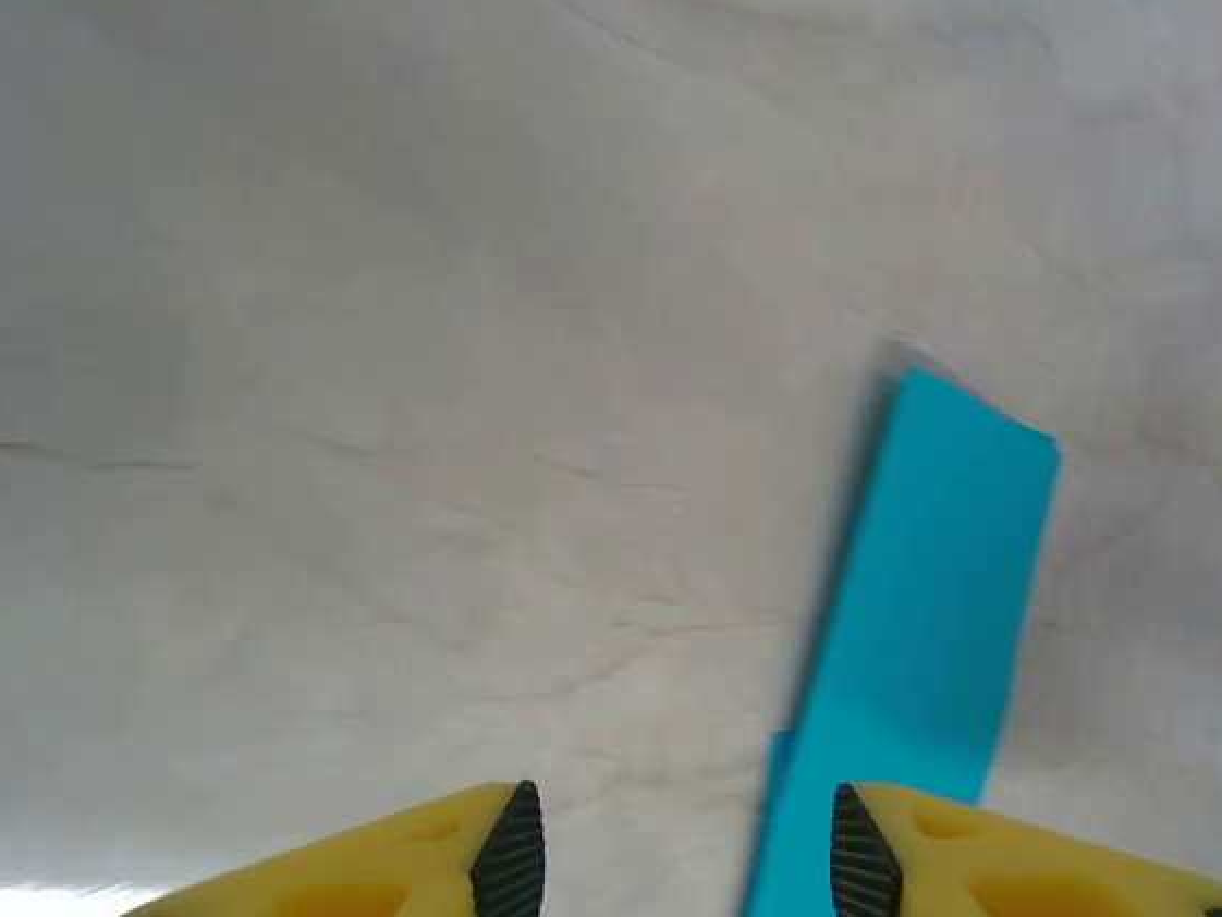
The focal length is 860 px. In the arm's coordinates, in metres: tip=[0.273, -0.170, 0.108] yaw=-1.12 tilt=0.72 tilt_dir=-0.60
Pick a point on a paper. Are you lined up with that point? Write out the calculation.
Paper: pixel (935, 567)
Where the gripper would land if lowered straight down: (398, 642)
Error right in the image ~ 0.145 m
Error up in the image ~ 0.000 m
Image right, in the arm's axes = (cos(yaw), sin(yaw)) = (cos(-1.12), sin(-1.12)) = (0.436, -0.900)
Image up, in the arm's axes = (-sin(yaw), cos(yaw)) = (0.900, 0.436)
Move = error right * image right + error up * image up = 0.145 * (0.436, -0.900) + 0.000 * (0.900, 0.436) = (0.063, -0.131) m
New position = tip + move = (0.273, -0.170) + (0.063, -0.131) = (0.336, -0.301) m
Distance to move = sqrt(0.063**2 + (-0.131)**2) = 0.145 m
Lined up (within 0.02 m)? 0.145 >= 0.02, so no
